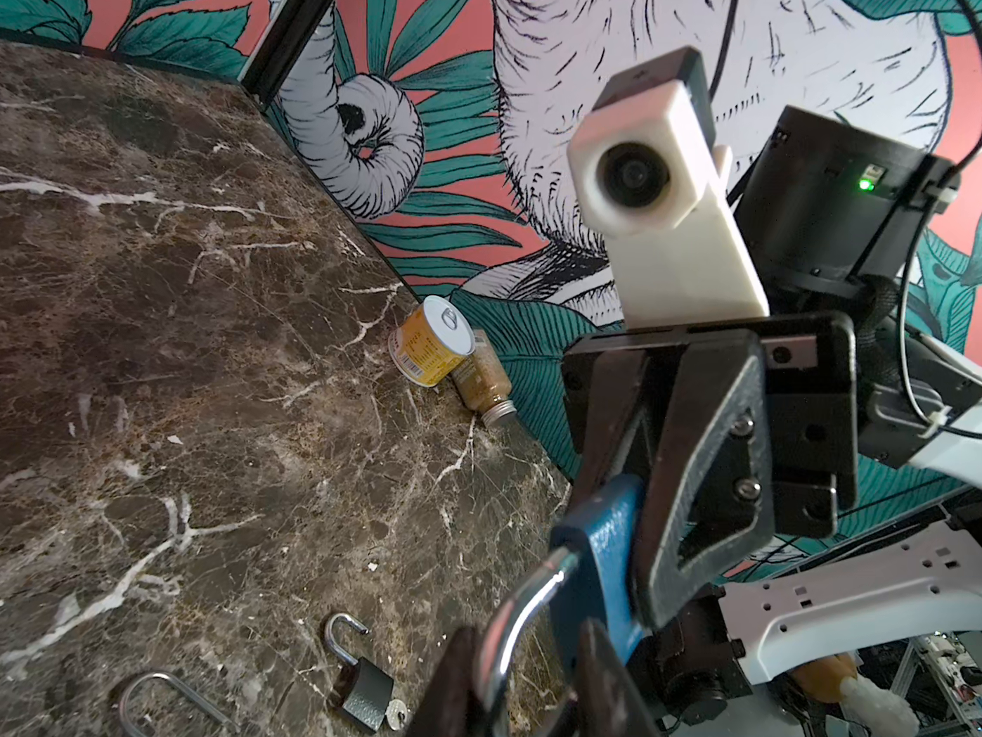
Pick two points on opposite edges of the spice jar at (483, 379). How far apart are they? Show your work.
True size ≈ 6.1 cm
Opposite edges: (458, 392), (504, 369)
Size in pixels = √((504 − 458)² + (392 − 369)²) = 51 px
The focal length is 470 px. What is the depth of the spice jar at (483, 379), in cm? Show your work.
Distance = focal length × true size ÷ size in pixels = 470 × 6.1 ÷ 51 = 56.2 cm
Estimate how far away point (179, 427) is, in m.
0.31
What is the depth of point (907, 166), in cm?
18.4
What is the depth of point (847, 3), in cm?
48.7
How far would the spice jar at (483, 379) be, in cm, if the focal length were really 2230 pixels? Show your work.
Distance = focal length × true size ÷ size in pixels = 2230 × 6.1 ÷ 51 = 266.7 cm
